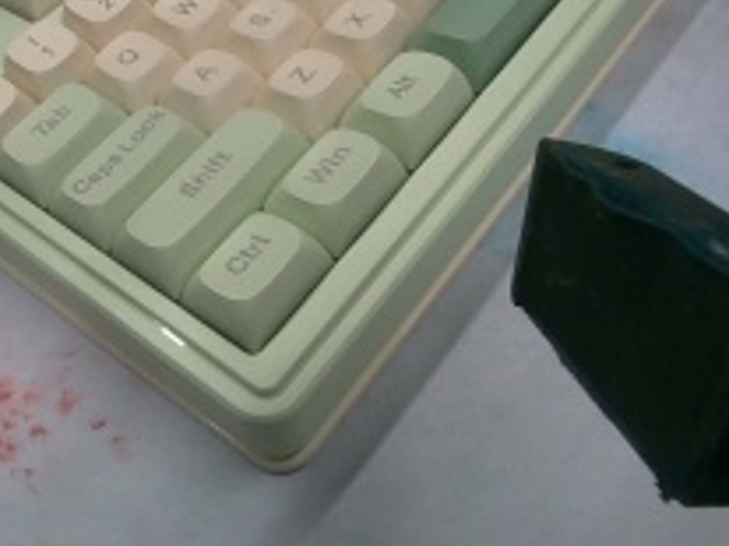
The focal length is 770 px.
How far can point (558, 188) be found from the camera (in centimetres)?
10.2

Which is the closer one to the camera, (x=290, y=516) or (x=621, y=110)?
(x=290, y=516)

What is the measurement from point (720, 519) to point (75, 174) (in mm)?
125

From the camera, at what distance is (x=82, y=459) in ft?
0.470

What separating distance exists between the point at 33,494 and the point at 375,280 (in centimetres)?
7.7

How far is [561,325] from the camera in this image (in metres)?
0.104

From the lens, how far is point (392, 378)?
149mm

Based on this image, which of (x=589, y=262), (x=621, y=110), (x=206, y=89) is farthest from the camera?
(x=621, y=110)

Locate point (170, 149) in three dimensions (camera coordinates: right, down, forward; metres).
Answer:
(-0.038, -0.024, 0.146)

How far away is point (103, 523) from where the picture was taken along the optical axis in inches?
5.37

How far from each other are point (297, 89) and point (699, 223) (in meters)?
0.085

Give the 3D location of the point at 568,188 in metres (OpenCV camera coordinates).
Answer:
(0.024, -0.010, 0.100)

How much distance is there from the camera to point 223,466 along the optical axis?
14.1 cm

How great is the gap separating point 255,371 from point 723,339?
0.070 metres

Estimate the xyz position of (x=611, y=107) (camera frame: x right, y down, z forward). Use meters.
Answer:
(0.053, -0.037, 0.181)

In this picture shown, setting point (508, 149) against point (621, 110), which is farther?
point (621, 110)

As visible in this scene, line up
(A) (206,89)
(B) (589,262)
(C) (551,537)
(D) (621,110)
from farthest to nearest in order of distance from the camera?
(D) (621,110), (A) (206,89), (C) (551,537), (B) (589,262)

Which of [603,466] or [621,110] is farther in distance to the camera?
[621,110]

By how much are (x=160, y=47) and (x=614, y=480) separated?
0.121 metres

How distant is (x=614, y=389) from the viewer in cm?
9.6

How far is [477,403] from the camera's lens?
5.72 inches

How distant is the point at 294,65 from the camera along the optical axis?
156mm

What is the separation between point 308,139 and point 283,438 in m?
0.058
